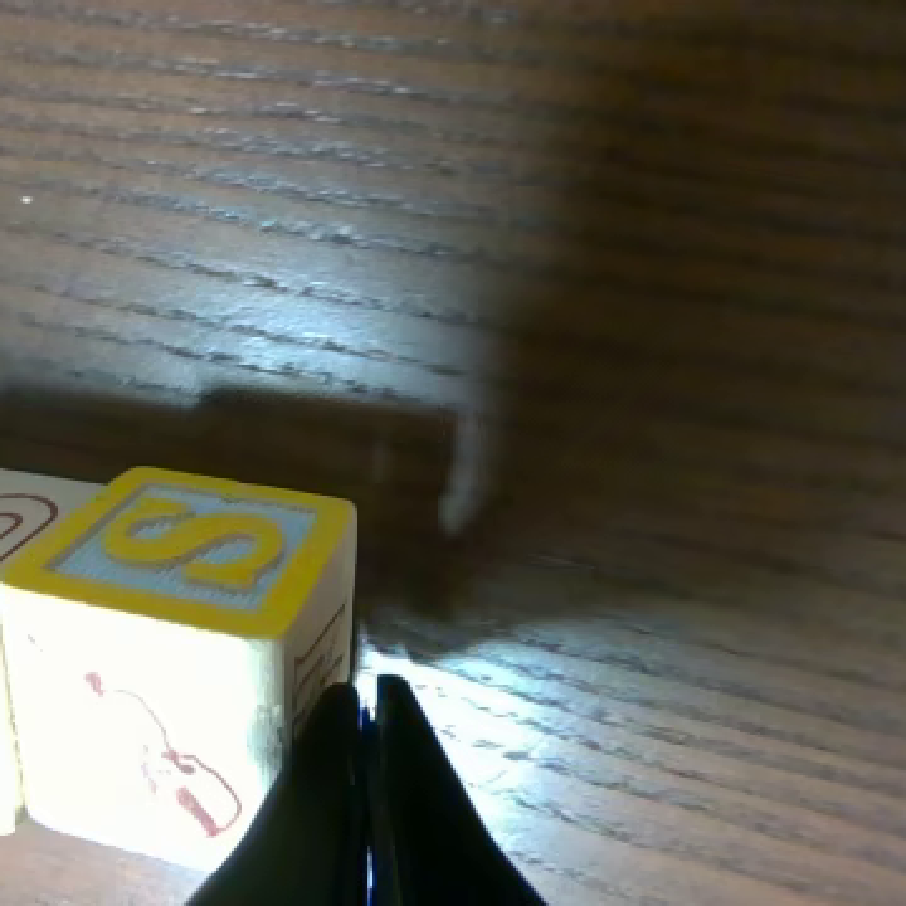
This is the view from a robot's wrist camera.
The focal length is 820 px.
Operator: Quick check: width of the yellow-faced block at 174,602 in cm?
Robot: 3.1 cm
